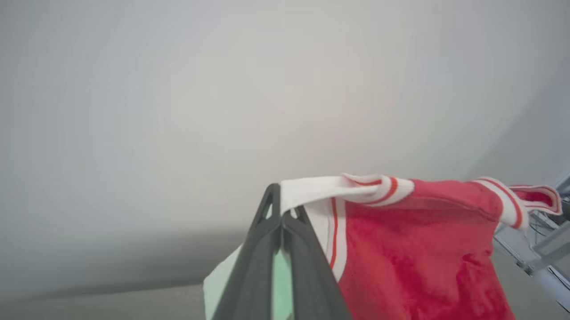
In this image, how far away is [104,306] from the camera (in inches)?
9.46
